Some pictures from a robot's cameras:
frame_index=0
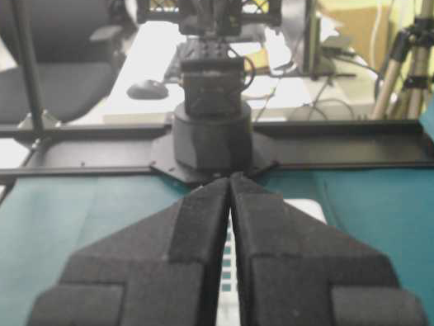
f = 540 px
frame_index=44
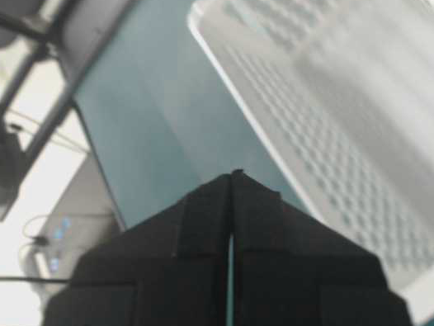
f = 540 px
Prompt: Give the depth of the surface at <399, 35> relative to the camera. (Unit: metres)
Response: 0.430 m.

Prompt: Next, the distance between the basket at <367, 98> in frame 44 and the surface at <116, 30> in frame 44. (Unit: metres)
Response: 0.406 m.

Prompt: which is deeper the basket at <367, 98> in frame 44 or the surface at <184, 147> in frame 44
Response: The surface at <184, 147> in frame 44.

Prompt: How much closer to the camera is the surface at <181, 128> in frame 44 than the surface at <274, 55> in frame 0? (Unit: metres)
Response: 0.957 m.

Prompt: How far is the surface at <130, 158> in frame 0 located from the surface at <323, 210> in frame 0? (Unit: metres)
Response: 0.310 m.

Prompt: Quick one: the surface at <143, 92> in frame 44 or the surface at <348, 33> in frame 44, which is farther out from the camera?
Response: The surface at <143, 92> in frame 44.

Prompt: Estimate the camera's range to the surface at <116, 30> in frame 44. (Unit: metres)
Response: 0.728 m.

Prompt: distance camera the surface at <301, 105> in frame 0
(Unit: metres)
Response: 1.264 m.

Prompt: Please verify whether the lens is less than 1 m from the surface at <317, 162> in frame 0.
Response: Yes.

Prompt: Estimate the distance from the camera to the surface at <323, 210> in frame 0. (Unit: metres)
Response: 0.703 m.

